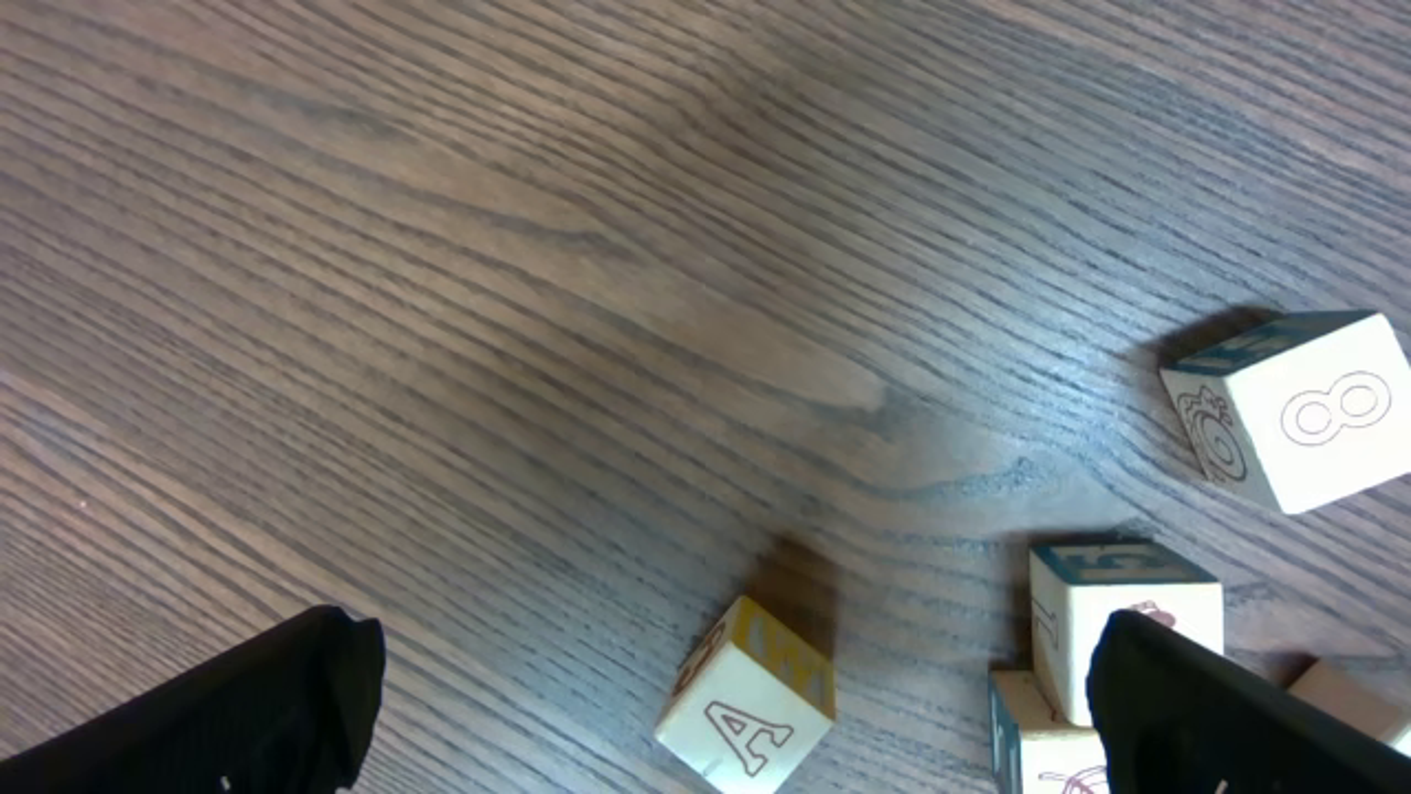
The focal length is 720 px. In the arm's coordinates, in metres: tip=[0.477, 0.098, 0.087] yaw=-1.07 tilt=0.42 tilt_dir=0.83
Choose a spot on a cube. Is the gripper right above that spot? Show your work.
Cube: pixel (1290, 398)
Spot straight below the gripper: (755, 505)
Gap right in the picture ≈ 0.105 m
Gap up in the picture ≈ 0.031 m
Picture right, in the arm's axes = (cos(yaw), sin(yaw)) = (cos(-1.07), sin(-1.07)) = (0.480, -0.877)
Picture up, in the arm's axes = (-sin(yaw), cos(yaw)) = (0.877, 0.480)
Move = gap right * picture right + gap up * picture up = 0.105 * (0.480, -0.877) + 0.031 * (0.877, 0.480) = (0.078, -0.077) m
Target = tip + move = (0.477, 0.098) + (0.078, -0.077) = (0.555, 0.021) m
Length of the move = sqrt(0.078^2 + (-0.077)^2) = 0.110 m
Lined up (within 0.02 m)? 0.110 >= 0.02, so no
